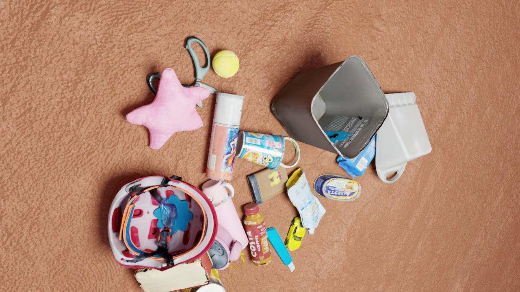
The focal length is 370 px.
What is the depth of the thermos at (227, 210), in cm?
96.9
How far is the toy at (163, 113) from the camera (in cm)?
86.3
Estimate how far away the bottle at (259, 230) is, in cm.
103.1
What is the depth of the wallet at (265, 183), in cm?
103.6
